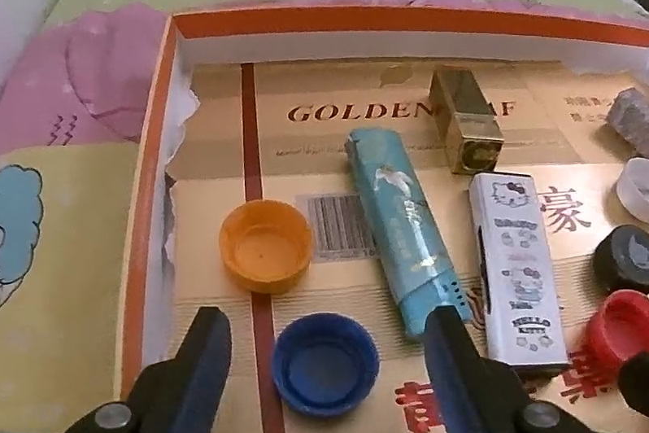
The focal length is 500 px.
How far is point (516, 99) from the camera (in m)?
0.24
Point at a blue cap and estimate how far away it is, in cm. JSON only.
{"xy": [325, 357], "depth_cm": 14.0}
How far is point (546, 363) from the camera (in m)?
0.14
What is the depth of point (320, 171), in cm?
19.2
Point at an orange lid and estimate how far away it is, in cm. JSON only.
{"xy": [266, 247], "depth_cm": 16.1}
